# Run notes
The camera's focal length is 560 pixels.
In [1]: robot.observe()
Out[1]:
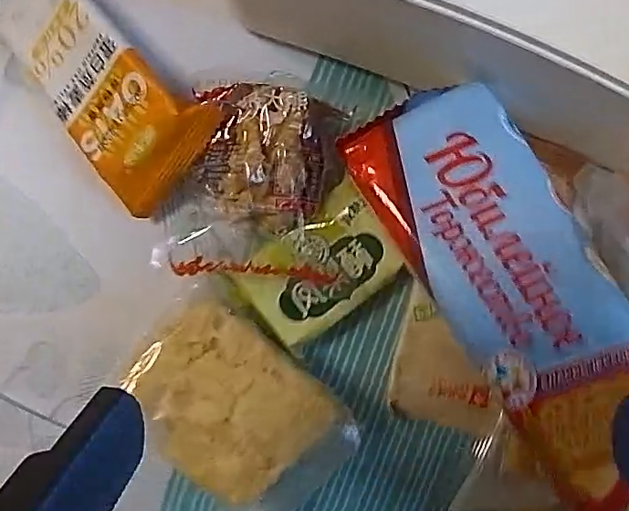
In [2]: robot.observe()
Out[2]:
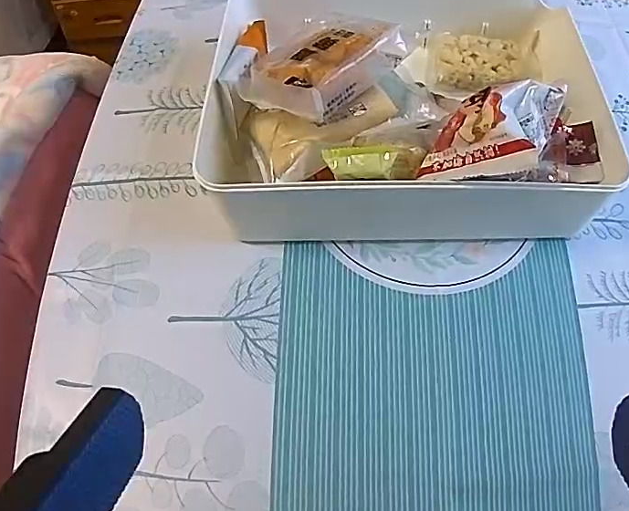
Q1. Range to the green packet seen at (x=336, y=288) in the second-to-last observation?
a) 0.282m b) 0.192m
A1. b)

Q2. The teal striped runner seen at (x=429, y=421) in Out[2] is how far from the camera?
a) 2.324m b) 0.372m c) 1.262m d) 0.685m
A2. b)

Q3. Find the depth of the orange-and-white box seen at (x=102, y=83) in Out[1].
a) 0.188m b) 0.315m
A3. a)

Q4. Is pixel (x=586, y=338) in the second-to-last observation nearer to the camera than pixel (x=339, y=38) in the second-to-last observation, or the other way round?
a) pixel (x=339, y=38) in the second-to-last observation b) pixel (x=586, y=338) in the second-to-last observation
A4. b)

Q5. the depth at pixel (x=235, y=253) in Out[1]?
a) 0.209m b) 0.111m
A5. a)

